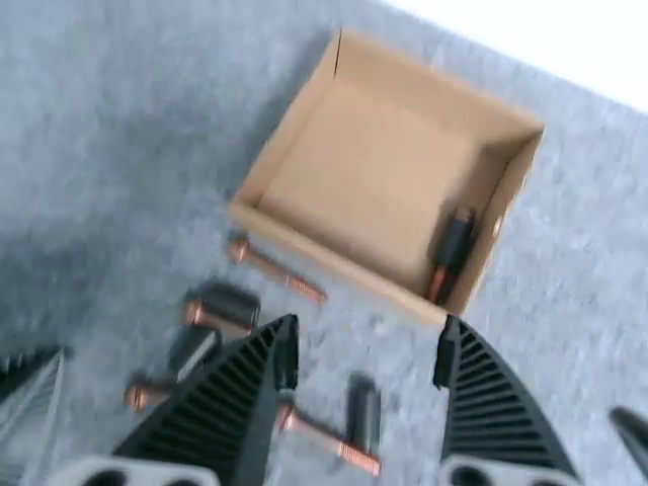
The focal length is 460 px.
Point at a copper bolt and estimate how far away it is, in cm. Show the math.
Position in the image: (239, 250)
Edge pixels: (231, 243), (316, 302)
Size in the image = √((316 - 231)² + (302 - 243)²) = 103 px
Real size ≈ 6.9 cm
Distance = focal length × real size / size in the image = 460 × 6.9 / 103 = 30.8 cm
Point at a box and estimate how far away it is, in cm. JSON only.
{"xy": [386, 142], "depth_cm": 33.7}
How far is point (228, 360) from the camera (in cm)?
10.0
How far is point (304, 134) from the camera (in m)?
0.335
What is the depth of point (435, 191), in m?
0.330
